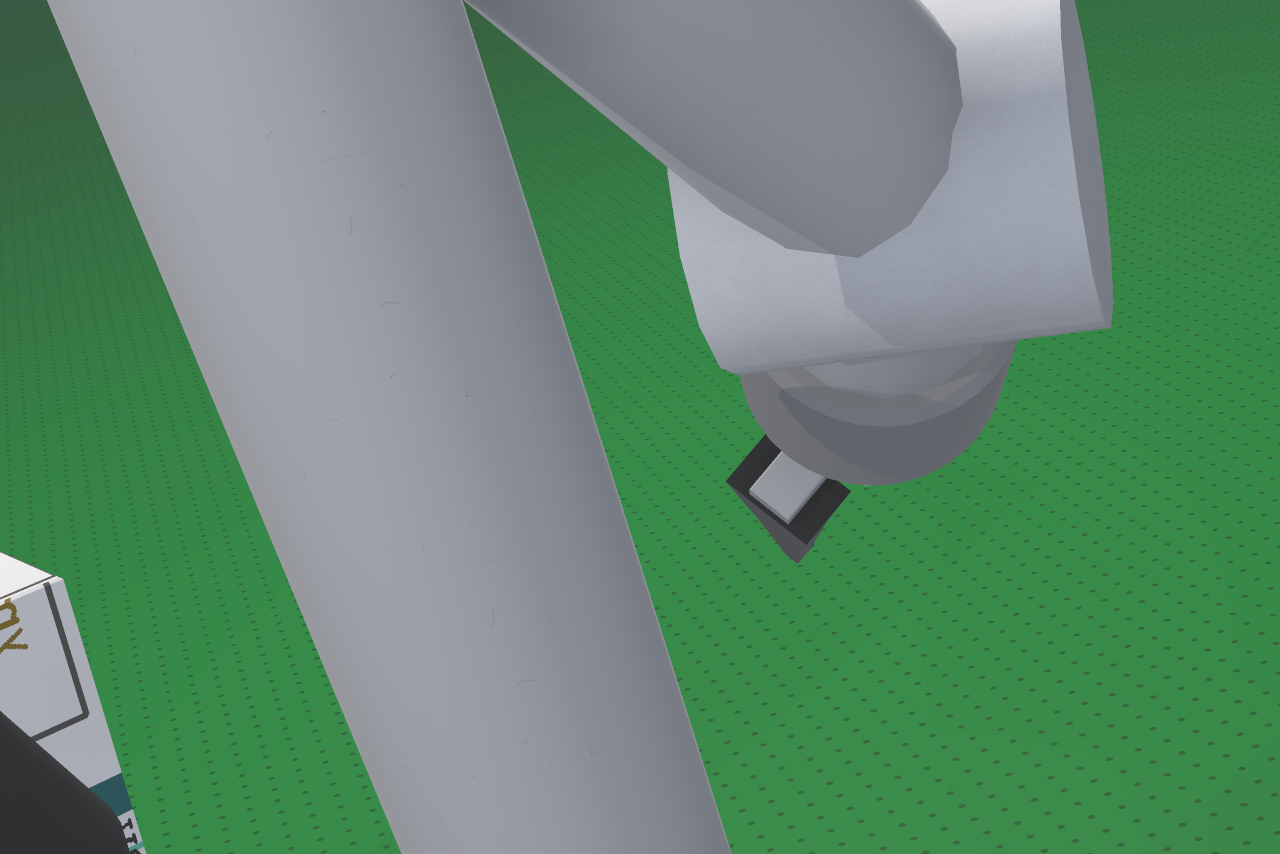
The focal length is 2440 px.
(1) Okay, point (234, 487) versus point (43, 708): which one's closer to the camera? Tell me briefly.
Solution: Point (43, 708).
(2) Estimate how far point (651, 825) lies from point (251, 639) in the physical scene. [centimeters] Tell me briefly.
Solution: It's about 76.1 centimetres.
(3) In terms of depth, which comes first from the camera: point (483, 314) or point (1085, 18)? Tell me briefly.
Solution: point (483, 314)
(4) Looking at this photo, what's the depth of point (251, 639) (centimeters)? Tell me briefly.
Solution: 117.7 centimetres from the camera.
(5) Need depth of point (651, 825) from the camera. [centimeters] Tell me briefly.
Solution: 44.0 centimetres from the camera.
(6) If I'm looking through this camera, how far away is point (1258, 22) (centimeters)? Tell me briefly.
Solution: I'd estimate 203.5 centimetres.
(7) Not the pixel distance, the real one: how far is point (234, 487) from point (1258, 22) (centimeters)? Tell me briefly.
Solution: 104.7 centimetres
